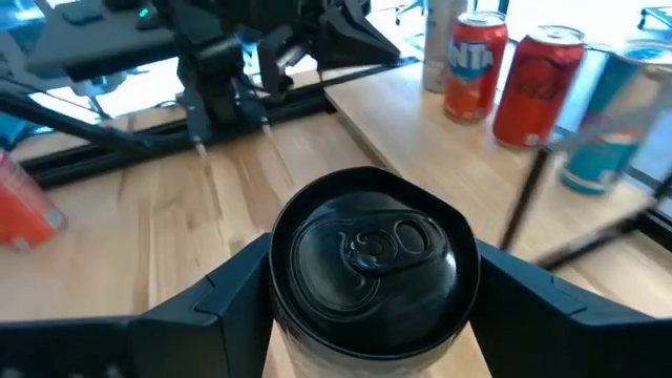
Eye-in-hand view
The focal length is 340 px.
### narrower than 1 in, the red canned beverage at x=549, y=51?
Nope

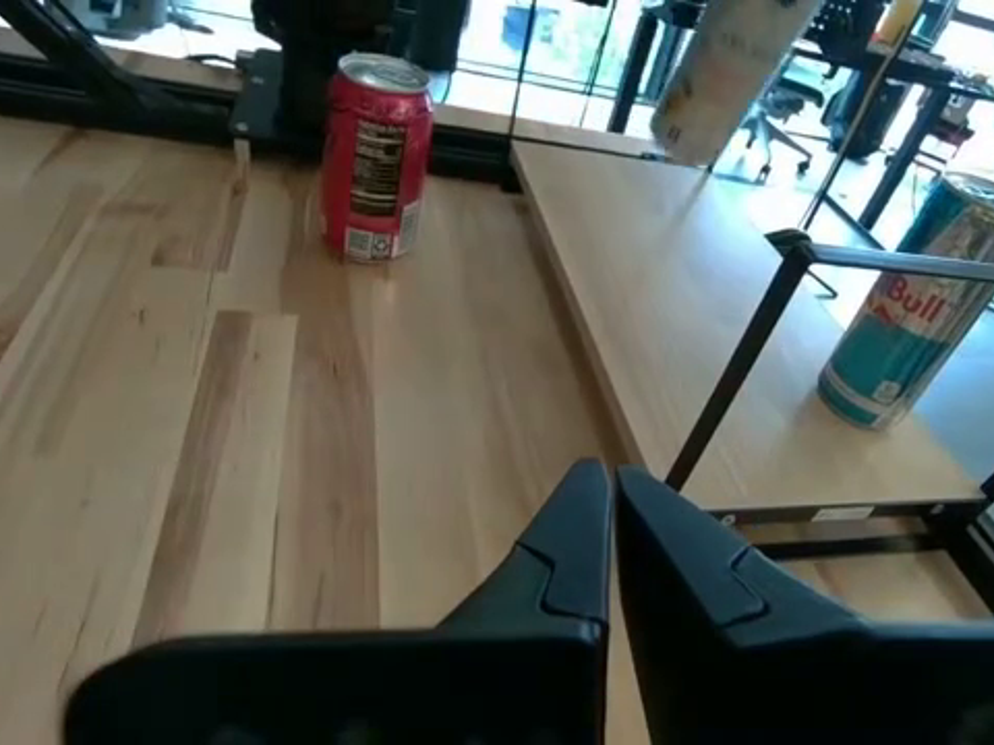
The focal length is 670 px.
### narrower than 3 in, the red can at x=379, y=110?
Yep

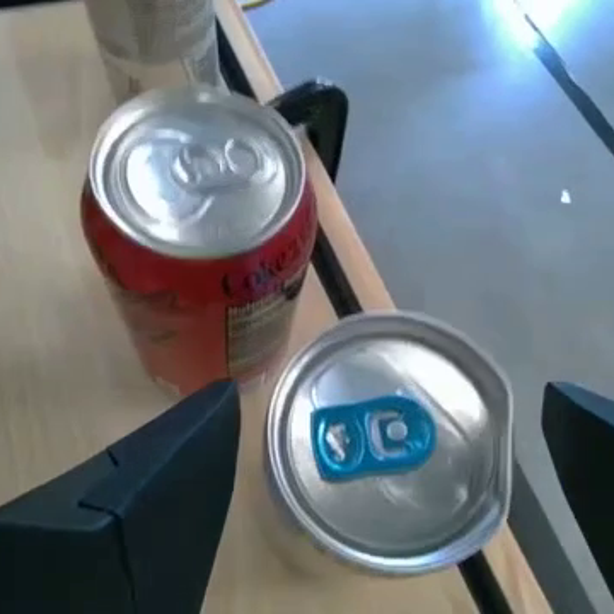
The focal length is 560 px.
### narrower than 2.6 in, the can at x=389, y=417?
Yep

